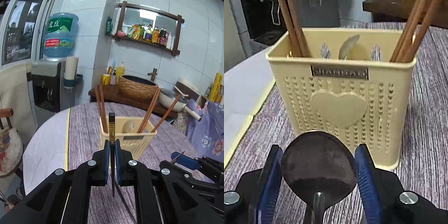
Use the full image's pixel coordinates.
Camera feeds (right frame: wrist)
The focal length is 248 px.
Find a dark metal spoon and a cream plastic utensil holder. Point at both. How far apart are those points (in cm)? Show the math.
Dark metal spoon: pixel (318, 171), depth ≈ 11.3 cm
Cream plastic utensil holder: pixel (341, 91), depth ≈ 23.1 cm
Gap in the image plane ≈ 4.3 cm
Depth gap = 23.1 - 11.3 = 11.8 cm
Distance = sqrt(gap in the image plane^2 + depth gap^2) = sqrt(4.3^2 + 11.8^2) = 12.6 cm
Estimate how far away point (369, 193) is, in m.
0.089
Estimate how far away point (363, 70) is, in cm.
20.9
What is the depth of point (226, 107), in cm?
43.3
